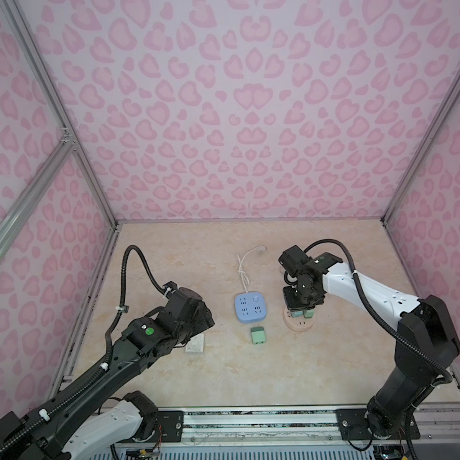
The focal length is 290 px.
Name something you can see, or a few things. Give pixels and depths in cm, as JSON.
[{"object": "green plug adapter", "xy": [258, 337], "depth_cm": 88.9}, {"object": "blue square power strip", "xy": [250, 306], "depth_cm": 94.0}, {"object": "aluminium base rail", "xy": [315, 426], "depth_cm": 76.4}, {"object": "white power strip cable", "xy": [262, 248], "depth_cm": 111.3}]
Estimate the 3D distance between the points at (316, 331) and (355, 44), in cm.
84.0
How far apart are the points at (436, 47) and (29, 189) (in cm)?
116.9
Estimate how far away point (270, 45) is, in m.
0.793
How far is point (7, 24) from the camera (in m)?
0.705
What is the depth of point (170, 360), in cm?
86.7
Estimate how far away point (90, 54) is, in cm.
79.2
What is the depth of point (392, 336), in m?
0.444
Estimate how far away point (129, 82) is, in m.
0.852
